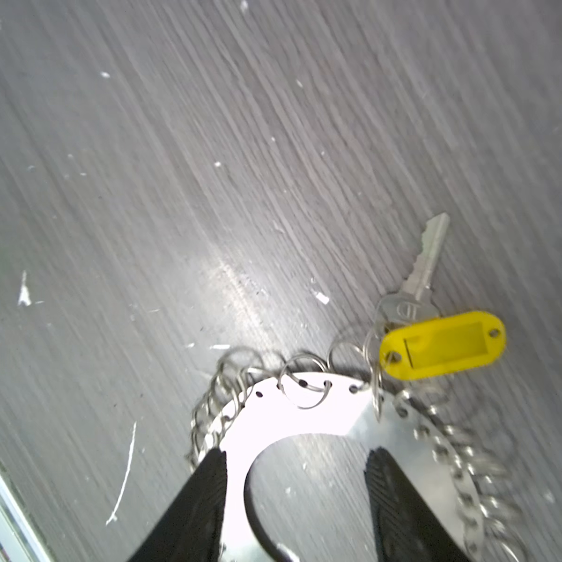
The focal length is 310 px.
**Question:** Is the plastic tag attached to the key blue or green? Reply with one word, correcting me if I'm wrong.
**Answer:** Yellow

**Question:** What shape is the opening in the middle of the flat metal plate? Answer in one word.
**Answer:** Round

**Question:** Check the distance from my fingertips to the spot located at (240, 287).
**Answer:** 8 cm

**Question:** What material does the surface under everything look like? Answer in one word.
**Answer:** Wood

